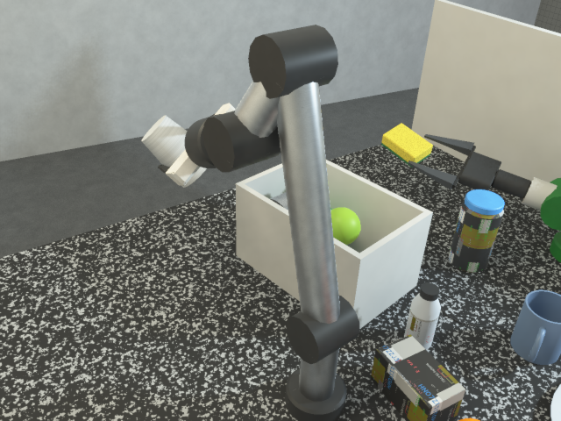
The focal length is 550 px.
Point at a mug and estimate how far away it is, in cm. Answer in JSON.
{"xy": [538, 329], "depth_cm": 88.2}
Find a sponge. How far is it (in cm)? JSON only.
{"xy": [407, 144], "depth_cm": 119.4}
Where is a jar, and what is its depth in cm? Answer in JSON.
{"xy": [476, 231], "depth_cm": 104.8}
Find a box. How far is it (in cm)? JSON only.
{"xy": [415, 381], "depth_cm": 79.1}
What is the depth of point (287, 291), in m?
1.040
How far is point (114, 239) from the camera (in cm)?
115.7
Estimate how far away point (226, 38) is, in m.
2.892
